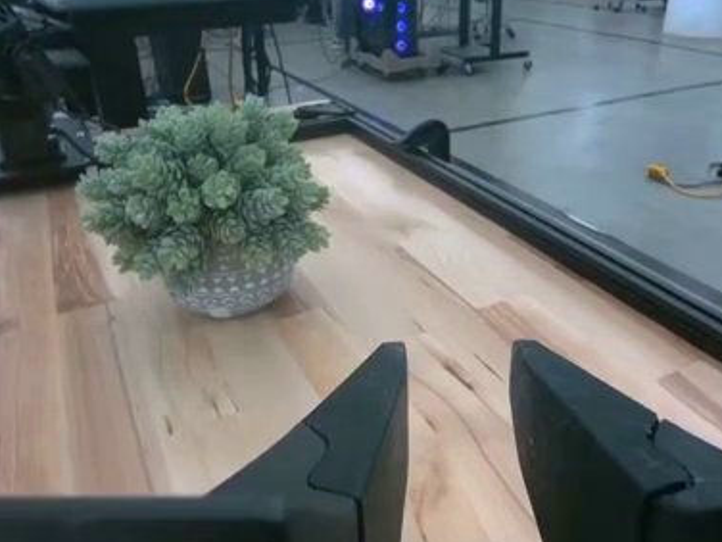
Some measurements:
Question: Report the depth value at pixel (12, 200).
[a] 645 millimeters [b] 392 millimeters
Answer: [a]

Question: Pixel (600, 183): less than 4500 millimeters from camera?
[a] Yes [b] No
Answer: [a]

Question: What's the z-distance of pixel (239, 200) from the camera?
[a] 675 millimeters [b] 111 millimeters [c] 202 millimeters [d] 369 millimeters
Answer: [d]

